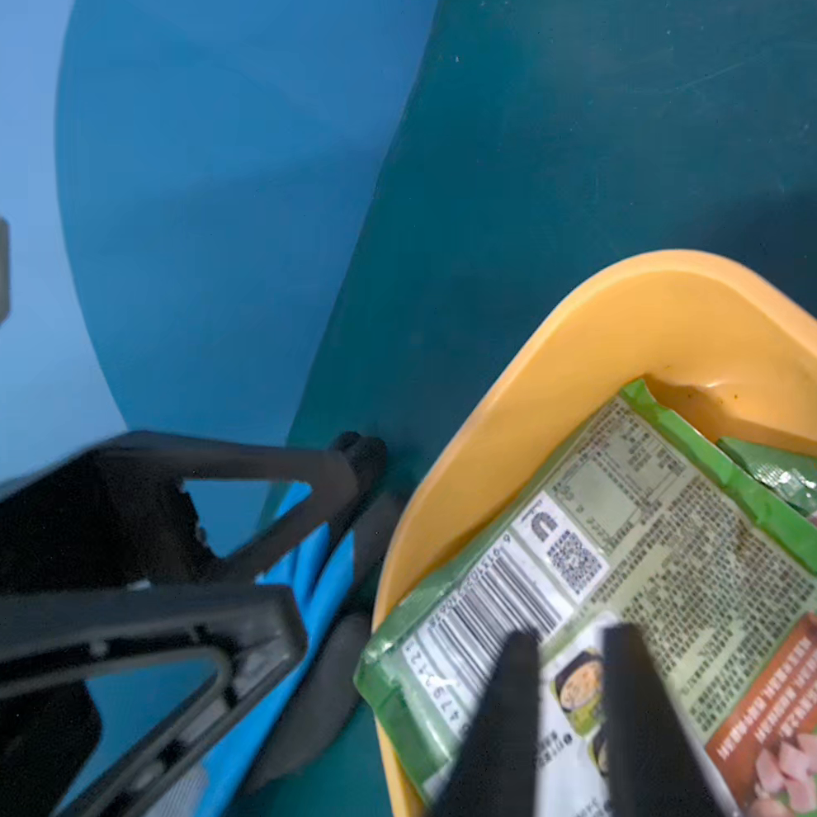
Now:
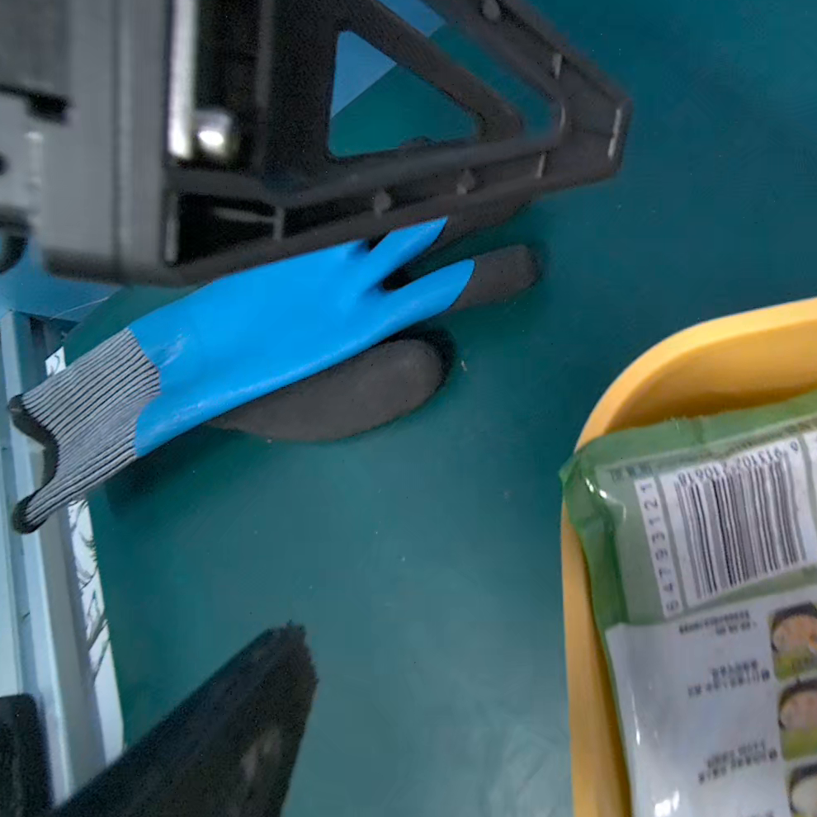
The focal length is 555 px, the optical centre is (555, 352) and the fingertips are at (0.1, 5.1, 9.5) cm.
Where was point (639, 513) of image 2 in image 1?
[411, 670]
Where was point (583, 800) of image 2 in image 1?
out of view
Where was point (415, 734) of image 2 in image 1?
out of view
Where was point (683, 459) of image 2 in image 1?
[435, 604]
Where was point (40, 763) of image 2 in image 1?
out of view
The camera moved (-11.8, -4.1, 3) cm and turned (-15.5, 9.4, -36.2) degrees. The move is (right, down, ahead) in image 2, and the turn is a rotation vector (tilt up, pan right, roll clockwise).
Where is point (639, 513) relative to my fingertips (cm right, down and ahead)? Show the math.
Same point in image 1: (411, 670)
Lens distortion: small
Corrected for the turn = (411, 670) rotated by (15.5, -9.4, 36.2) degrees = (213, 352)
Shift in x = 213 - 639 = -426 px
Pixels from centre = 213 - 555 = -342 px
Depth = (focal length * move right - pixels from centre * move ahead) / shift = (555 * (-11.8) - (-342) * 3) / (-426) = (-6549 - (-1026)) / (-426) = -5523 / (-426) = 13.0 cm
Right of the camera ~ 2.0 cm
Down from the camera ~ 3.5 cm
Offset = (right, down, depth) - fingertips = (2.0, 3.5, 13.0) - (0.1, 5.1, 9.5) = (1.9, -1.6, 3.5) cm
Between the fingers? no
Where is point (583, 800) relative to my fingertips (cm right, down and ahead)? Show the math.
Same point in image 1: out of view, so can't triangulate
Depth ~ 12.2 cm
Right of the camera ~ 0.6 cm
Down from the camera ~ 9.2 cm
Offset = (right, down, depth) - fingertips = (0.6, 9.2, 12.2) - (0.1, 5.1, 9.5) = (0.5, 4.1, 2.7) cm
Between the fingers? no
